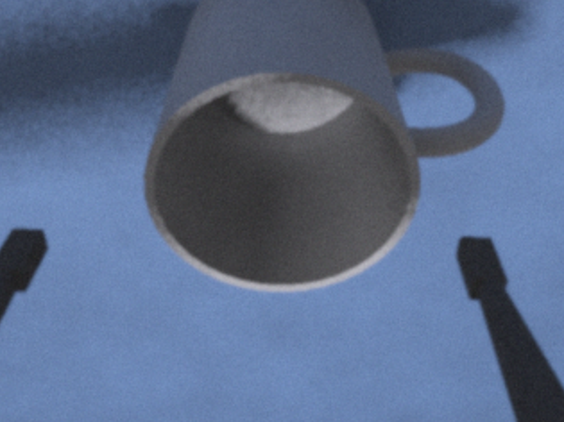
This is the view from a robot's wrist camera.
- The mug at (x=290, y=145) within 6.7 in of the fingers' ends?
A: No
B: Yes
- B: Yes
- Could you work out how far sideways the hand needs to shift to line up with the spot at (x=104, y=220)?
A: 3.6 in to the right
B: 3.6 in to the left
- B: 3.6 in to the left
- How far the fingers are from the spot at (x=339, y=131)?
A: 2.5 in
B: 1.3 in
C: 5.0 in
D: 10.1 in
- C: 5.0 in
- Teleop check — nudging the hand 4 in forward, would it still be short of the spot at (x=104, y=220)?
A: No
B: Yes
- B: Yes
